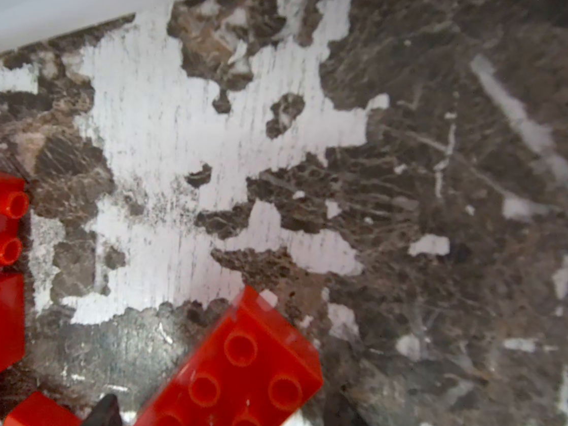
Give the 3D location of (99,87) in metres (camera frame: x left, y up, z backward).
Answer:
(0.064, 0.041, -0.109)

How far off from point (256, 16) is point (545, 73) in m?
0.083

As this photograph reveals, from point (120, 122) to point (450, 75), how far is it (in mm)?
103

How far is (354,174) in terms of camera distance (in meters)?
0.113

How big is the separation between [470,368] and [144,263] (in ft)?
0.361

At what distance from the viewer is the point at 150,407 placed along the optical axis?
10.0cm

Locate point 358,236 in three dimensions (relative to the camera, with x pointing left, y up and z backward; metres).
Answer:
(-0.022, -0.007, -0.115)

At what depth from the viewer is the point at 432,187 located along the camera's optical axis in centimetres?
11.4

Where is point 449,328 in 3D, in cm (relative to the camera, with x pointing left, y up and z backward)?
(-4.9, -3.3, -11.7)

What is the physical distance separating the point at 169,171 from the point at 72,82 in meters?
0.046

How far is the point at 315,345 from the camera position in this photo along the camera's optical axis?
11.8cm

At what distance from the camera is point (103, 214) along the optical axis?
11.3cm

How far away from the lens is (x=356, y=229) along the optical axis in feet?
0.375

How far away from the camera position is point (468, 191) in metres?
0.114

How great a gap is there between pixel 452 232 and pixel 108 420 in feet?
0.357

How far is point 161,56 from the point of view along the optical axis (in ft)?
0.356

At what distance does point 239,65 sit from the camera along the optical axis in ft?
0.358

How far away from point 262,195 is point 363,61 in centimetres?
4.8
